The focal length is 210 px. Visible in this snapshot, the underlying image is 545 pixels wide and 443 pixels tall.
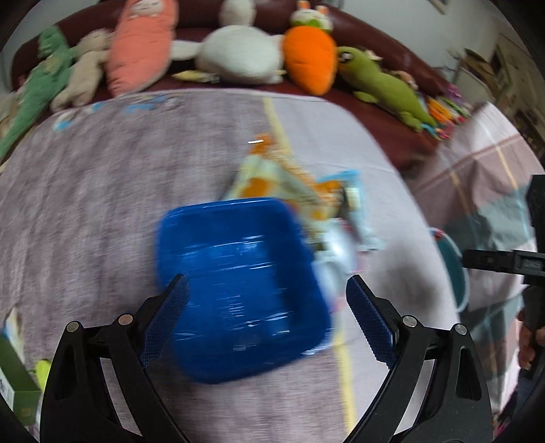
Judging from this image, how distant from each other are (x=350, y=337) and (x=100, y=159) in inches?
16.41

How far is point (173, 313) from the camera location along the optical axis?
0.279ft

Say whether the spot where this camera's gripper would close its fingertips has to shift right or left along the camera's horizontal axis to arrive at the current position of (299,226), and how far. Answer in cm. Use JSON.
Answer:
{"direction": "right", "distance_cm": 3.0}

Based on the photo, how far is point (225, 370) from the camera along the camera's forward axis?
11.3 centimetres

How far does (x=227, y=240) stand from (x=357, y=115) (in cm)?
73.8

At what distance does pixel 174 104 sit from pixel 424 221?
53.9 cm

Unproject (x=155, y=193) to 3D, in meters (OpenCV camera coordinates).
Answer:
(-0.138, -0.035, 0.232)

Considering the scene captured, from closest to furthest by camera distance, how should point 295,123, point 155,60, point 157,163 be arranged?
point 157,163
point 295,123
point 155,60

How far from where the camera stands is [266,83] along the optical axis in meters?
0.568

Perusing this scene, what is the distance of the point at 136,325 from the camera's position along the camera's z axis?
0.063m

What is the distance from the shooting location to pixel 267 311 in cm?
18.8

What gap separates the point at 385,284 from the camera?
231mm

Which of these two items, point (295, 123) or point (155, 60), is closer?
point (295, 123)

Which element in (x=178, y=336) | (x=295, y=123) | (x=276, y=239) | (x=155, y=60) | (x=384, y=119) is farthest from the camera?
(x=384, y=119)

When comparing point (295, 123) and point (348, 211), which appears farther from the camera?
point (295, 123)

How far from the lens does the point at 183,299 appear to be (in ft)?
0.321

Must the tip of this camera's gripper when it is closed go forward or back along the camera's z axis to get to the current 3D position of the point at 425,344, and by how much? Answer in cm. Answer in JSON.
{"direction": "back", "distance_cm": 8.1}

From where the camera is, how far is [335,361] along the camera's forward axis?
17.0cm

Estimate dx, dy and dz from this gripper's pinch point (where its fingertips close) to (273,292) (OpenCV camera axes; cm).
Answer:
(0.6, 3.5, 6.9)

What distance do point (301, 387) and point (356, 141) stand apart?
0.440 metres

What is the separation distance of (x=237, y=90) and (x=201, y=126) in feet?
0.571

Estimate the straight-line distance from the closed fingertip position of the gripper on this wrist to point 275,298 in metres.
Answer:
0.078

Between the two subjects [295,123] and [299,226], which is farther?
[295,123]

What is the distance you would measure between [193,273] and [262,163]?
128 mm

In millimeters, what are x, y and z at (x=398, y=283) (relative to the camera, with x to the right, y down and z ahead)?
(178, 83, 235)

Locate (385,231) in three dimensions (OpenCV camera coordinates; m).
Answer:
(0.178, 0.015, 0.278)

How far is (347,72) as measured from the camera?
67.3 cm
